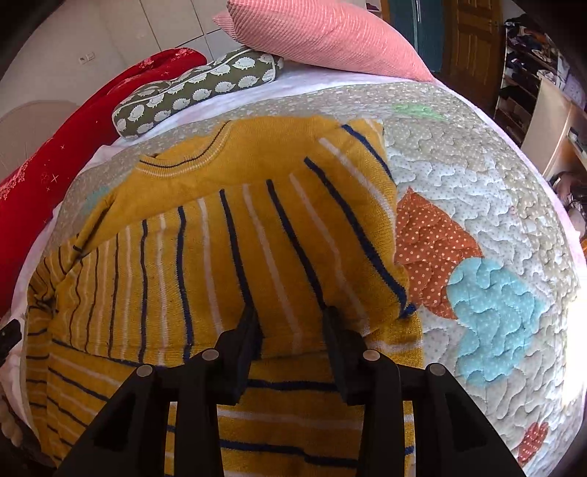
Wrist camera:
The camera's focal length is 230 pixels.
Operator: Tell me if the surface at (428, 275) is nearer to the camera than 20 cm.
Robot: Yes
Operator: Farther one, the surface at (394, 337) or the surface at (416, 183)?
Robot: surface at (416, 183)
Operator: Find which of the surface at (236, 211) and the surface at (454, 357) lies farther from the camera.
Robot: surface at (236, 211)
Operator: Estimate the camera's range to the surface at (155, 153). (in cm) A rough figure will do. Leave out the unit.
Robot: 29
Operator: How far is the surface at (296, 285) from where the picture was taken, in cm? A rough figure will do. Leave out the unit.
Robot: 13
